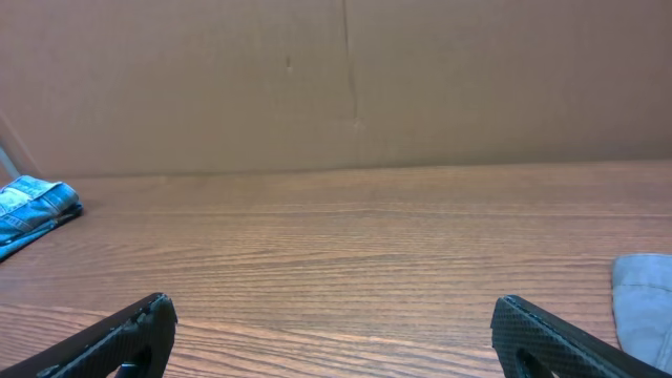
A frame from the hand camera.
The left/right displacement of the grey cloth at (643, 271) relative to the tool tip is 0.271 m to the right.
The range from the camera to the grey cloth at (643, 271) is 0.296 m.
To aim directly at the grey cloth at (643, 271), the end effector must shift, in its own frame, down.
